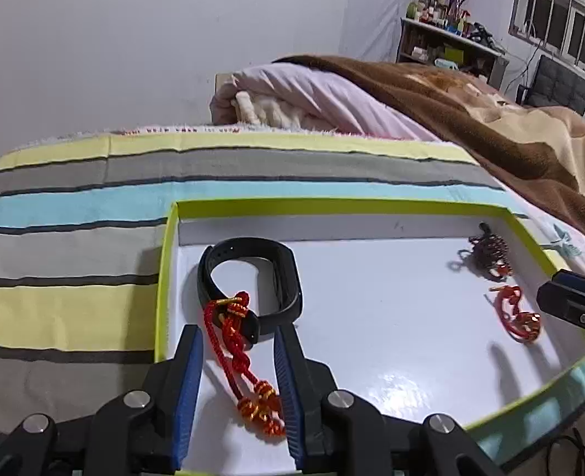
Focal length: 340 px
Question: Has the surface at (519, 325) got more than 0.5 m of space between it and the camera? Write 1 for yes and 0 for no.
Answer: 0

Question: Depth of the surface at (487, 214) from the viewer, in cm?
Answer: 26.0

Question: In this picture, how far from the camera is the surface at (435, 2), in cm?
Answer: 190.1

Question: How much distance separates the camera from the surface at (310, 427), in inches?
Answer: 2.9

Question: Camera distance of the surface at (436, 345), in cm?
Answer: 18.0

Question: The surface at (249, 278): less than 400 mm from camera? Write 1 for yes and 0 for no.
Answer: 1

